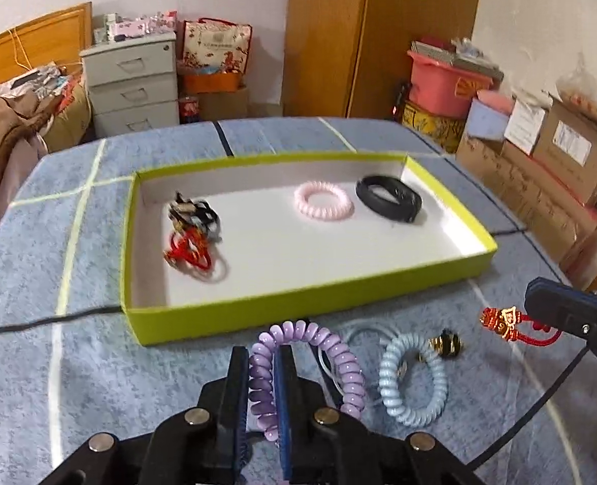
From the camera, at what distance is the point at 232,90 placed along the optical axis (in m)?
1.47

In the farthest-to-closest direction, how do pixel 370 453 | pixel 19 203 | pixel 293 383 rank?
pixel 19 203 → pixel 293 383 → pixel 370 453

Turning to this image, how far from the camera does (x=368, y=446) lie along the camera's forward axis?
0.06 metres

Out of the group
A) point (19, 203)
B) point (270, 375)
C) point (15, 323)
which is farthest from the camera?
point (19, 203)

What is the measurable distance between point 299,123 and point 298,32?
1.28 metres

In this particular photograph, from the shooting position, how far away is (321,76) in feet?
4.06

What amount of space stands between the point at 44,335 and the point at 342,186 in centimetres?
28.6

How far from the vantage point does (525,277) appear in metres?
0.26

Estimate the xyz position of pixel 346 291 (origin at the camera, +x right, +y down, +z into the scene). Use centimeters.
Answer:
(2.9, 2.8, 18.1)

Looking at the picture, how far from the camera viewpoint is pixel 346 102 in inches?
43.40

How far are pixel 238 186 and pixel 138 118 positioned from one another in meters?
1.19

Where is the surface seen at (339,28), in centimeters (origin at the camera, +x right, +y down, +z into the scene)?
(18.3, -82.8, 99.6)

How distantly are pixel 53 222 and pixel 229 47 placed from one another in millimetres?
1506

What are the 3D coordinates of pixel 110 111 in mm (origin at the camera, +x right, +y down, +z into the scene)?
(-772, -586, 1075)

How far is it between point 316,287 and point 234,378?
83 mm

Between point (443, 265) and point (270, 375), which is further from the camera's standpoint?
point (443, 265)

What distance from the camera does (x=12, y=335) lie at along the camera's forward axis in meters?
0.13

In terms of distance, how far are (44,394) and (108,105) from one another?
1.32 m

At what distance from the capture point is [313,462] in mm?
62

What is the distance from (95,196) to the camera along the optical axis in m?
0.25

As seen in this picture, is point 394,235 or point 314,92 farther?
point 314,92

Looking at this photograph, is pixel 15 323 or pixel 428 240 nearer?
pixel 15 323

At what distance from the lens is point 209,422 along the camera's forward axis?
70mm
